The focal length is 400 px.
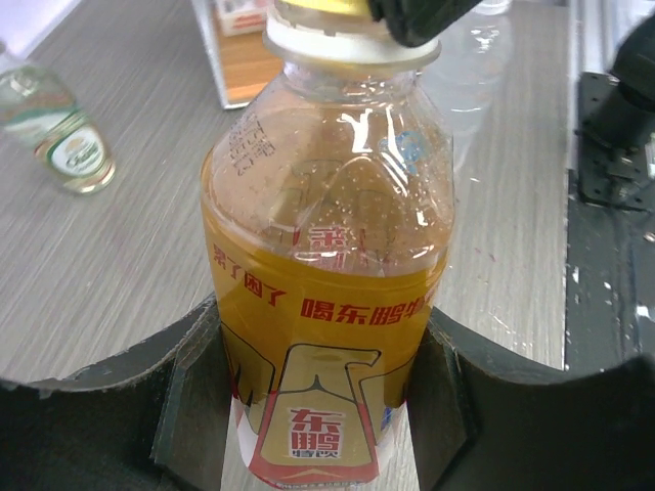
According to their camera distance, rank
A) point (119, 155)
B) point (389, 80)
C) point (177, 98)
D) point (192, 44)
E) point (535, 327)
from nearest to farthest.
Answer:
1. point (389, 80)
2. point (535, 327)
3. point (119, 155)
4. point (177, 98)
5. point (192, 44)

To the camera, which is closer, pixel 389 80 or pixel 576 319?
pixel 389 80

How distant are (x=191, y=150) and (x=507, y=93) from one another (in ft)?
1.274

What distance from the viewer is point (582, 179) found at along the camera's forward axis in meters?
0.422

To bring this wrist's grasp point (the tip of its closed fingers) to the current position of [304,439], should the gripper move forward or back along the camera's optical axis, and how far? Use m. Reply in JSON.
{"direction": "back", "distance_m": 0.031}

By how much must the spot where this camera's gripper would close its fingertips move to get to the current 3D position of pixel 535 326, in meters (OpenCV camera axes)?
(0.188, 0.052, 0.207)

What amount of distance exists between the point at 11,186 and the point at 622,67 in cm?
62.8

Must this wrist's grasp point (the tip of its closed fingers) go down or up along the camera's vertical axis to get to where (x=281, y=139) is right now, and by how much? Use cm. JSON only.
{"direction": "up", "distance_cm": 3.9}

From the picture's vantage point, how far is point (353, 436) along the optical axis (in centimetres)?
11.8

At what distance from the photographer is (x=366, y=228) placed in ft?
0.249

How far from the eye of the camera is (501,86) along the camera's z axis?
0.502 metres

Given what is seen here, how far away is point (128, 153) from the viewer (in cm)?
45.4

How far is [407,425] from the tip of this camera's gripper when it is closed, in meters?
0.218

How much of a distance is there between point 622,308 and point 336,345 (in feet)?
1.255

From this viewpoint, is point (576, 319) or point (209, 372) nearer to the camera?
point (209, 372)

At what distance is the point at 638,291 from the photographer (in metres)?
0.369

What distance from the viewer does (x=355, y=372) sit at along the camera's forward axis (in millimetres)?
97

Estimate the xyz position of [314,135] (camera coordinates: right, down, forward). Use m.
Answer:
(-0.003, -0.021, 0.076)

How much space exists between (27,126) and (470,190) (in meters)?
0.420

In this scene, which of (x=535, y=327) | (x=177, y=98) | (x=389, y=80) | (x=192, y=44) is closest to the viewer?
(x=389, y=80)

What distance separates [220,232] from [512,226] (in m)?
0.386

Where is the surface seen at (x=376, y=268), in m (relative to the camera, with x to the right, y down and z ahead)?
(0.009, 0.004, 0.076)

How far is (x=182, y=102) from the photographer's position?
492mm

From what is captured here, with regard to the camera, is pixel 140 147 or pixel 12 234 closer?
pixel 12 234

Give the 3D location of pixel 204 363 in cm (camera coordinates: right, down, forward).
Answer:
(-2.9, 2.7, 9.4)

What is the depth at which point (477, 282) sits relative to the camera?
1.237 feet

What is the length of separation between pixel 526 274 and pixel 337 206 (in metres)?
0.359
